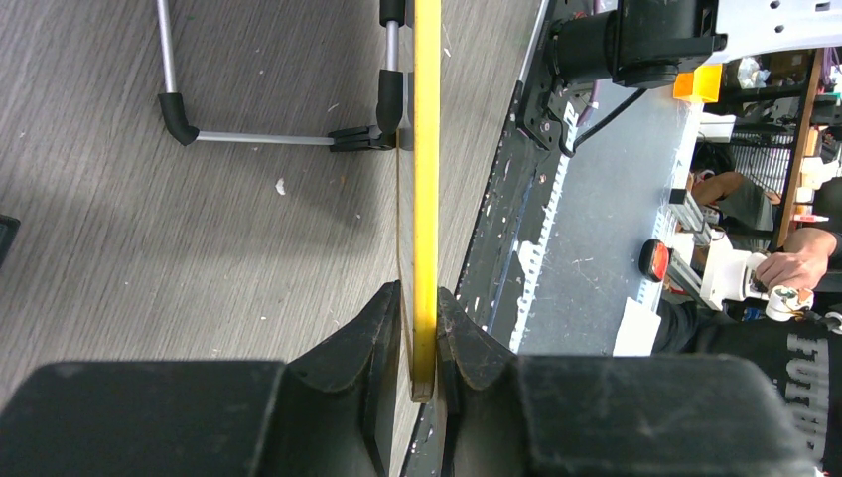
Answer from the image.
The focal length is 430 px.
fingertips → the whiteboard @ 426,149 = 6.3 cm.
